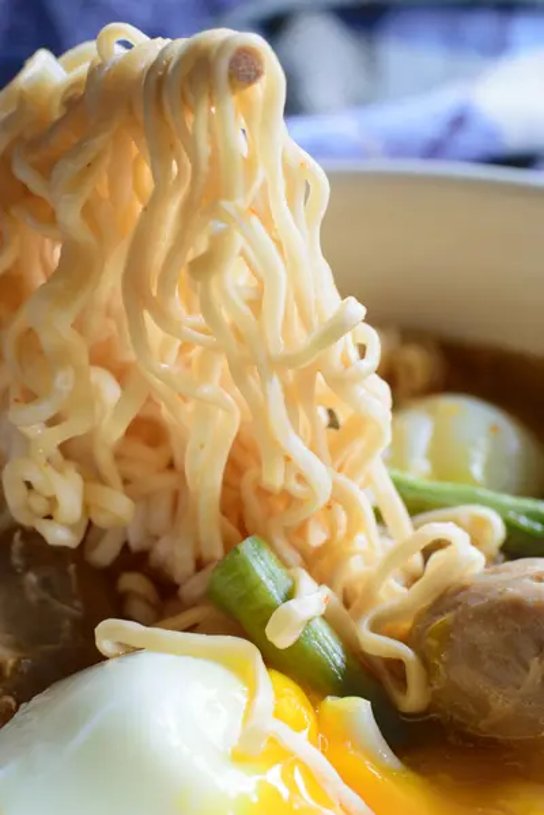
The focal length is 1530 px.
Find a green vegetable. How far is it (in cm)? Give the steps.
Pixel: (317, 643)
Opposite edges: (222, 561), (401, 740)
Apparent span = sqrt((401 - 222)^2 + (740 - 561)^2) = 253 px
Actual span: about 4.3 cm
Depth = focal length * actual span / apparent span = 1530 * 4.3 / 253 = 26.0 cm
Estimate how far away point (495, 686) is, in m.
0.252
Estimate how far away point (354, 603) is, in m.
0.272
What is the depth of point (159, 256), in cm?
25.7
